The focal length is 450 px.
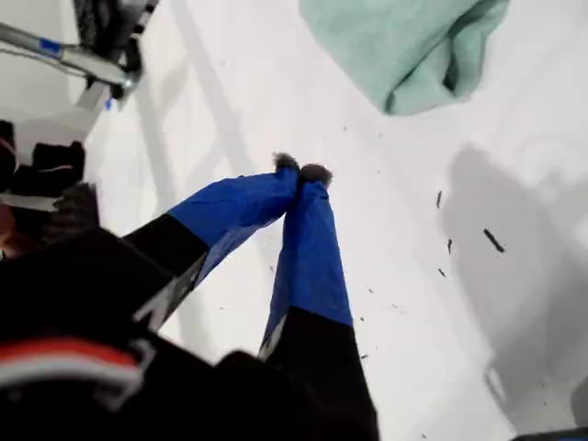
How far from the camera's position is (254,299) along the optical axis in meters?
0.42

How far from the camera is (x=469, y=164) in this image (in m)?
0.26

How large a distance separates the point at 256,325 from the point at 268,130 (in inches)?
7.18

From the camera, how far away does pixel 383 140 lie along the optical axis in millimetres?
312

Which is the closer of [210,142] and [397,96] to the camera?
[397,96]

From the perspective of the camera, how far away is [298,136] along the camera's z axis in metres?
0.38

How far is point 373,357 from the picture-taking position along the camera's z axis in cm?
30.4

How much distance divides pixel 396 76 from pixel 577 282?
158mm

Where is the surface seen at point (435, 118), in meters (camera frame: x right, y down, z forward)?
(0.090, -0.064, 0.282)

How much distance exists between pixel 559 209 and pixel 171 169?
1.524 feet

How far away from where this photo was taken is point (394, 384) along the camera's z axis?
29.0cm

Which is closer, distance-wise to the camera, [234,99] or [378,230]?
[378,230]

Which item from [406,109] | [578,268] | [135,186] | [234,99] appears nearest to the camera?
[578,268]

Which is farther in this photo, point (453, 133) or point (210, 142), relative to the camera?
point (210, 142)

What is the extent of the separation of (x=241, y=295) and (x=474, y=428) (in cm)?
24.8

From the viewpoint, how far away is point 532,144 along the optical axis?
0.775 feet

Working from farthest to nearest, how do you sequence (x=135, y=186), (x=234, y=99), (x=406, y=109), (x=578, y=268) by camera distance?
(x=135, y=186) > (x=234, y=99) > (x=406, y=109) > (x=578, y=268)

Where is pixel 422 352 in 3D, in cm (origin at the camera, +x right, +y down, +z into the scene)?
(8.0, 8.0, 27.6)

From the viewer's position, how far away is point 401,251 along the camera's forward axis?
0.961 feet

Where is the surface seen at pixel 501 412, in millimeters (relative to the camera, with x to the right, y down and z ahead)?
(110, 100, 238)

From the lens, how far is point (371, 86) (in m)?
0.31

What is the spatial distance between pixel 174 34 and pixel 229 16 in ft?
0.48

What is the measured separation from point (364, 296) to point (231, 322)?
0.611 ft
